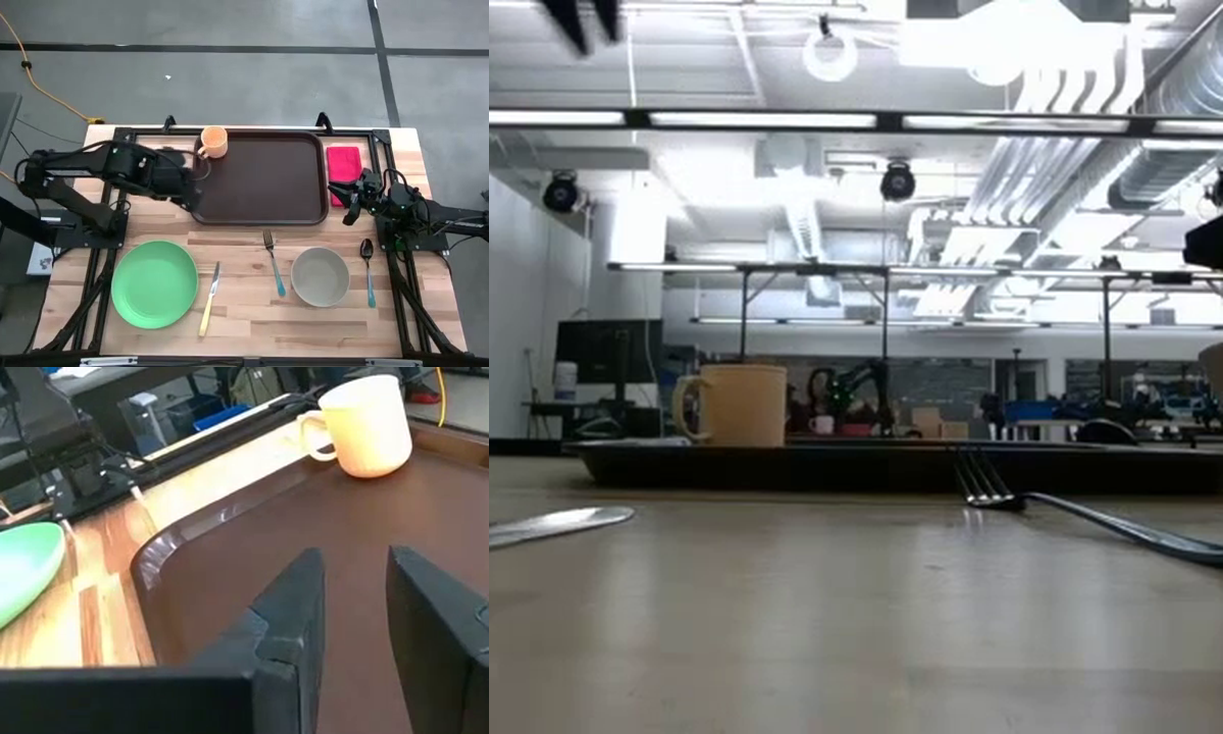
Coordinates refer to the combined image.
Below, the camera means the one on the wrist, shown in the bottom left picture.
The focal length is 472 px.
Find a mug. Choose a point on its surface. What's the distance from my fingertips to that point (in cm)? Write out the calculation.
Where the fingertips would meet: at (353, 564), depth ≈ 10.9 cm
Mug: at (364, 425), depth ≈ 48.1 cm
Ahead = object depth - fingertip depth = 48.1 - 10.9 = 37.2 cm
Right of the fingertips ≈ 4.8 cm
Down from the fingertips ≈ -7.8 cm
Distance = sqrt(ahead^2 + right^2 + down^2) = sqrt(37.2^2 + 4.8^2 + (-7.8)^2) = 38.3 cm
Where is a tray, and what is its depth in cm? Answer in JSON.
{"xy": [459, 556], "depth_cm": 35.7}
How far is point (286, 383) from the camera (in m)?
2.891
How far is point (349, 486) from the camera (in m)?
0.516
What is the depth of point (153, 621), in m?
0.387
